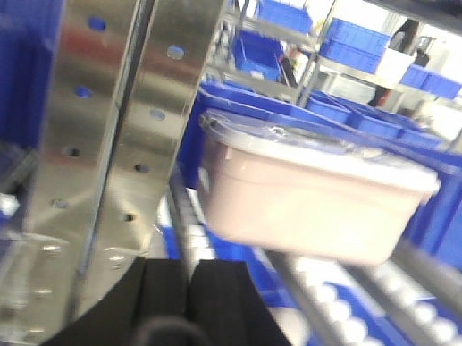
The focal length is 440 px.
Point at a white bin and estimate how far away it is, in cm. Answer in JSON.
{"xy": [306, 201], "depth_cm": 54.9}
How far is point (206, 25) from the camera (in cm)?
31.1
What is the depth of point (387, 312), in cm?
58.9
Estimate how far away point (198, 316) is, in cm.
8.8
